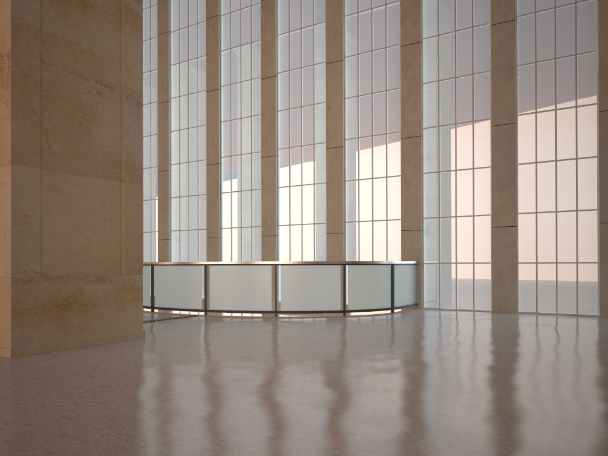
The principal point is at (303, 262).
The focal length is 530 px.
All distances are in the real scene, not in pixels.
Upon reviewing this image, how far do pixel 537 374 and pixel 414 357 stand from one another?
7.08 ft

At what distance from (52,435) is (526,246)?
1621 cm

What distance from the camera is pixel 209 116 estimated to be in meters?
25.1

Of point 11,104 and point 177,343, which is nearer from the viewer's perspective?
point 11,104

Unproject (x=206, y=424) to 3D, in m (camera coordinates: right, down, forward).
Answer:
(-1.02, 1.70, 5.53)

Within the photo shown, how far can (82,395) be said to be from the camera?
6.78m

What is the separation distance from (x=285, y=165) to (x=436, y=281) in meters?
8.31

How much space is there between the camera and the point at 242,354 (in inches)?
387

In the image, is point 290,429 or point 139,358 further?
point 139,358

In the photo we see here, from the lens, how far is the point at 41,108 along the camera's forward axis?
33.0 feet

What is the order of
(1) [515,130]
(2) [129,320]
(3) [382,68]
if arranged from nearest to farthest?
(2) [129,320]
(1) [515,130]
(3) [382,68]

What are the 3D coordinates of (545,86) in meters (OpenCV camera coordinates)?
(8.01, -5.84, 17.44)

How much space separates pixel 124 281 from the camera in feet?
38.2

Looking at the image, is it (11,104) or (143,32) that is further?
(143,32)

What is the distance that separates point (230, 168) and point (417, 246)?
9920 mm

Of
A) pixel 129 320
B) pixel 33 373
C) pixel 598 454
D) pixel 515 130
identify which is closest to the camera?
pixel 598 454

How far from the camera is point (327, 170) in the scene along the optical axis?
71.0 feet

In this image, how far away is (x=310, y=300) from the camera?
54.2 ft

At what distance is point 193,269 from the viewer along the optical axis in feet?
56.8

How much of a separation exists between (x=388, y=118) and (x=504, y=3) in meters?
5.42

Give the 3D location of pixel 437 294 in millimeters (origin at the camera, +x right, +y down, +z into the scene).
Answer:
(4910, 1170, 19353)

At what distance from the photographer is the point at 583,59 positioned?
16854 mm

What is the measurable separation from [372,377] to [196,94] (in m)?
21.4
